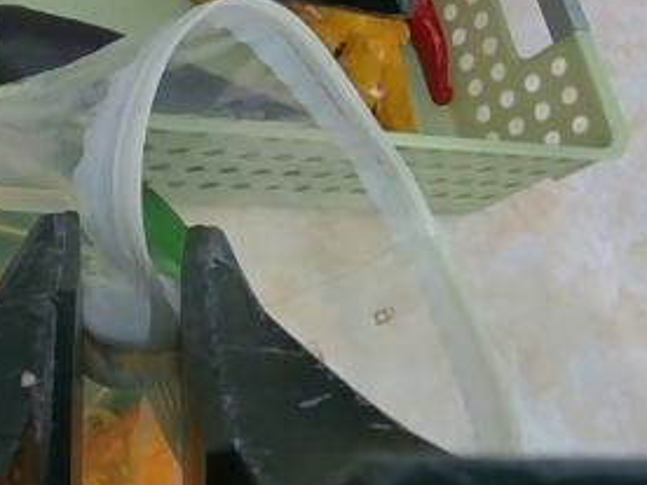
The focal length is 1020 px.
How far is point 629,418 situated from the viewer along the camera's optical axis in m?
0.524

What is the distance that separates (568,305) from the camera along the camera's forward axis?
53.0 centimetres

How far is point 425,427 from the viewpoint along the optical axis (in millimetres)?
448

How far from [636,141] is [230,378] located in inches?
22.26

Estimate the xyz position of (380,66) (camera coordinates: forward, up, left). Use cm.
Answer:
(48.4, 8.3, -2.6)

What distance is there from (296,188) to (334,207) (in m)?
0.032

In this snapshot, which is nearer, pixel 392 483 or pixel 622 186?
pixel 392 483

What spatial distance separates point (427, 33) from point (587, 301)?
15.4cm

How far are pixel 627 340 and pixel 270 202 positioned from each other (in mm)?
210

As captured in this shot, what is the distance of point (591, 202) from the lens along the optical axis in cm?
57.3

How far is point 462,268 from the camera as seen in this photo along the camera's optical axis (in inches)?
19.68

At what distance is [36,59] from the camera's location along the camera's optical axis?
34.9cm

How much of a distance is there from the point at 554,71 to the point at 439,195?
79 millimetres

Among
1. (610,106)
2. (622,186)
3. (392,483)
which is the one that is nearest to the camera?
(392,483)

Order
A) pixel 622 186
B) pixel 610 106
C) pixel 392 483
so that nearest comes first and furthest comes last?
pixel 392 483 → pixel 610 106 → pixel 622 186

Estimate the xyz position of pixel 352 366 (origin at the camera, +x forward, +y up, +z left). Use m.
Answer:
(0.439, -0.050, -0.010)

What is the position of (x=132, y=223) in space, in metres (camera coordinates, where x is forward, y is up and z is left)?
(0.135, 0.002, 0.026)

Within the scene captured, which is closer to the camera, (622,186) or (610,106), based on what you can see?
(610,106)

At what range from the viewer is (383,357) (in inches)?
17.72

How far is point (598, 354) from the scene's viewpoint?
53.0 cm

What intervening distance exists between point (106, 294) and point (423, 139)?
0.925 feet

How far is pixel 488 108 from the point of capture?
0.510 meters

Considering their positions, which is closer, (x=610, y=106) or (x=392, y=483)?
(x=392, y=483)
